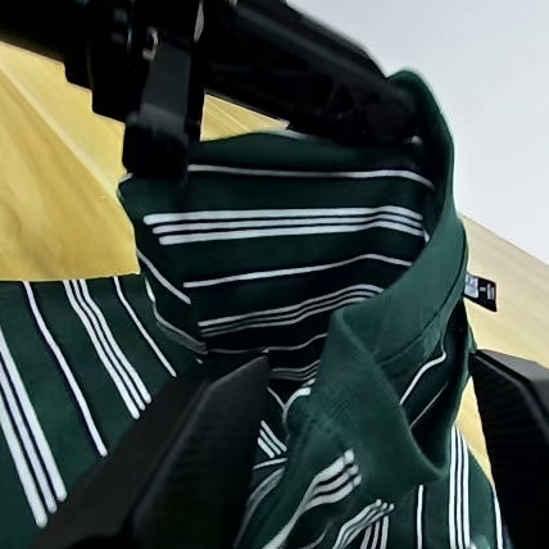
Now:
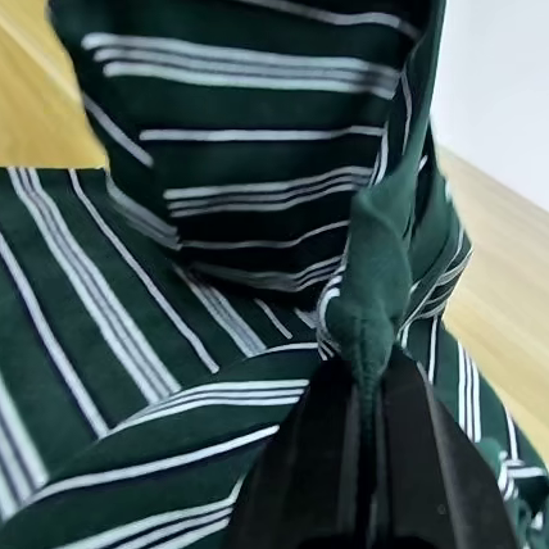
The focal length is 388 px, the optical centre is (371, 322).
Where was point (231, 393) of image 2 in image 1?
hidden
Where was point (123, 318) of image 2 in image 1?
hidden
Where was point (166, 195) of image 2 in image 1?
[200, 323]
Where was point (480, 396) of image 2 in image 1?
[469, 484]
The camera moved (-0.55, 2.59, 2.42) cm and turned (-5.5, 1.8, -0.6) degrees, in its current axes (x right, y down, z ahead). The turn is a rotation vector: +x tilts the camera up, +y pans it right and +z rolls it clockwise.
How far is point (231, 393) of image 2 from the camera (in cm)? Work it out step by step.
Same point in image 1: hidden, so can't triangulate
Depth ≈ 12.8 cm
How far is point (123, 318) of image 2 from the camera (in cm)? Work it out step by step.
Same point in image 1: hidden, so can't triangulate
Depth ≈ 13.9 cm
